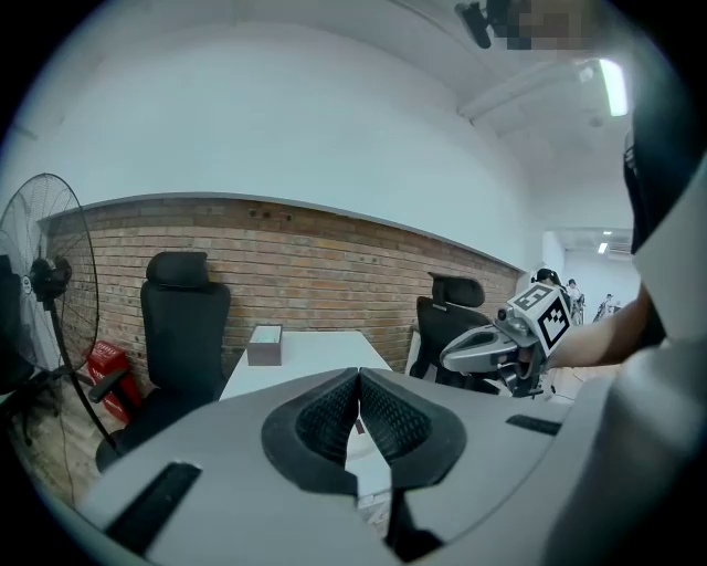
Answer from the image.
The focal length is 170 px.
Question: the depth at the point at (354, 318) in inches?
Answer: about 41.7 inches

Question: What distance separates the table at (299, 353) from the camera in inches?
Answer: about 27.4 inches

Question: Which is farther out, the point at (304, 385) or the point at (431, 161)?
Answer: the point at (431, 161)

